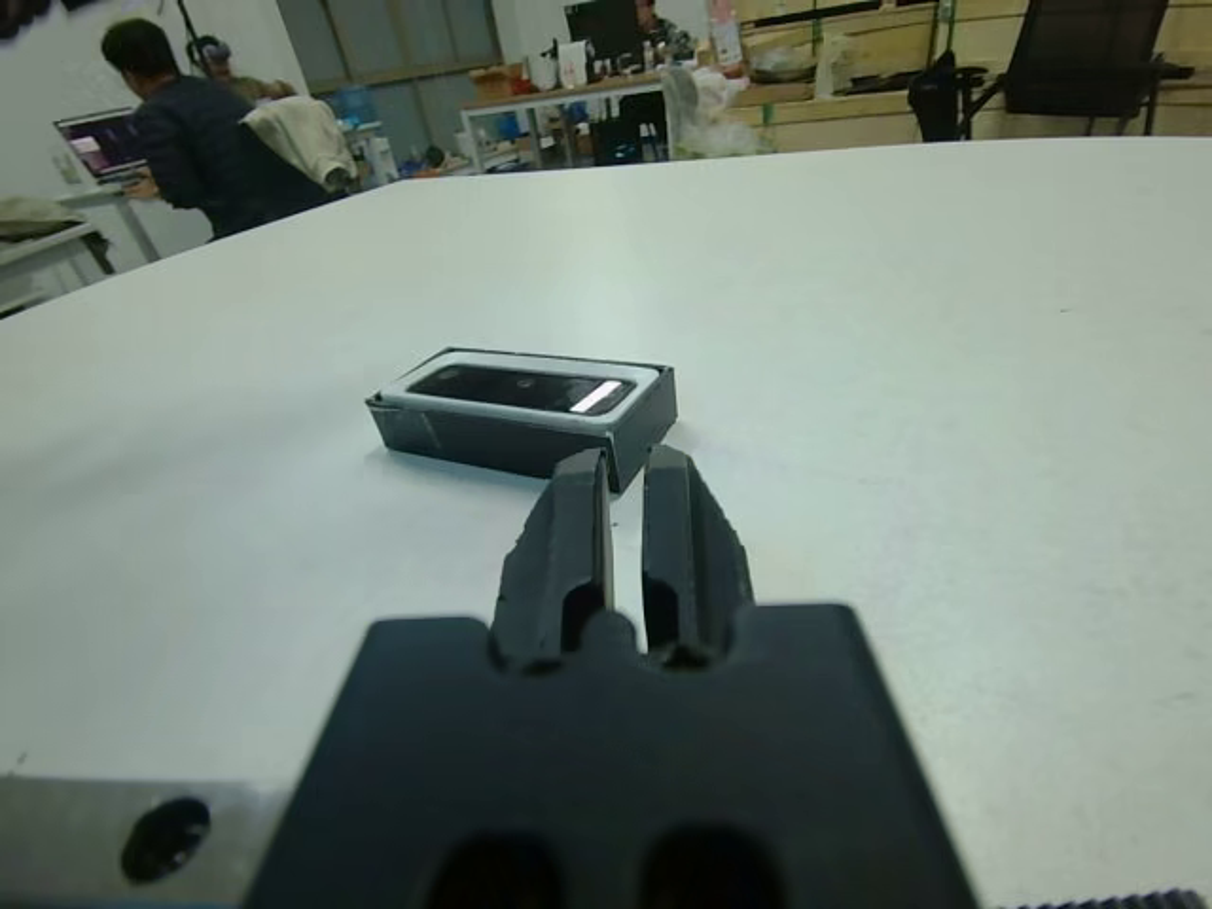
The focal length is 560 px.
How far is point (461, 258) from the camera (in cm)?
46.5
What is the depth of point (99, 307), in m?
0.51
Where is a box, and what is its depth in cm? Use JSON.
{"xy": [523, 408], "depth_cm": 19.0}
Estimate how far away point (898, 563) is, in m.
0.14
